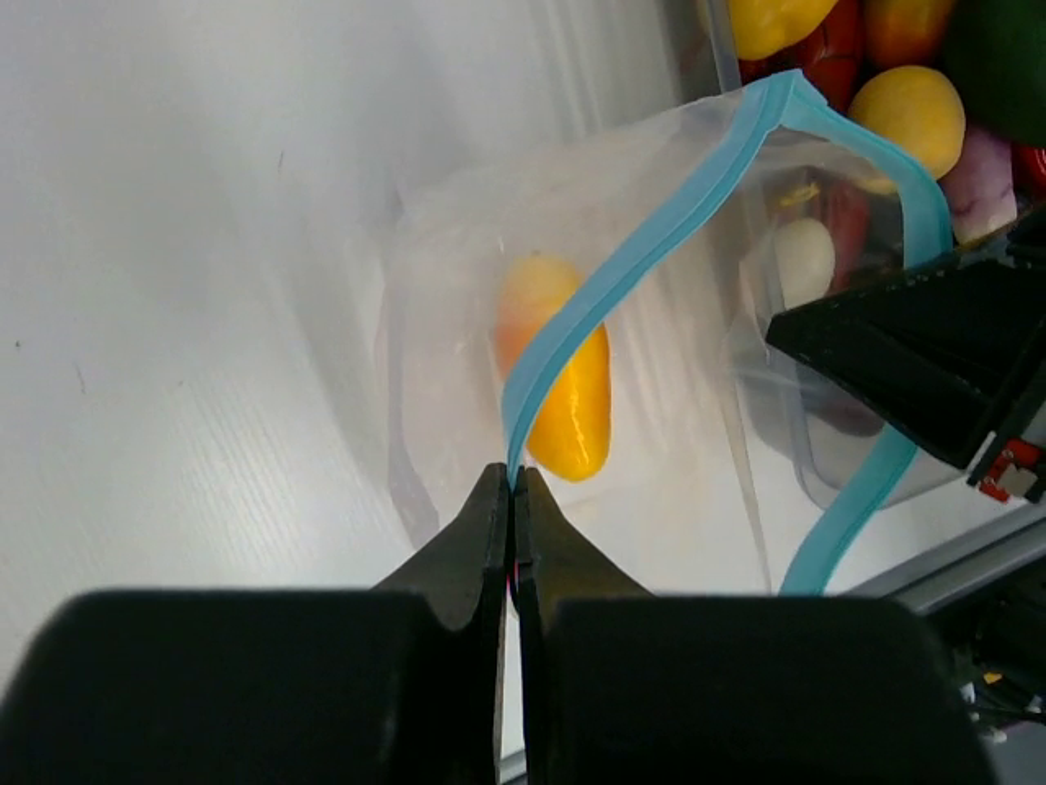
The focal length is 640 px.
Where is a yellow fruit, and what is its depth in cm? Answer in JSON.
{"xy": [909, 105], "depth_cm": 33.1}
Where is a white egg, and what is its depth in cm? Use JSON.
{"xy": [804, 246], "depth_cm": 34.9}
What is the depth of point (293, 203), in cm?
34.2
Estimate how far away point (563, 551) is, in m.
0.09
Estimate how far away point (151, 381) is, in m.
0.34
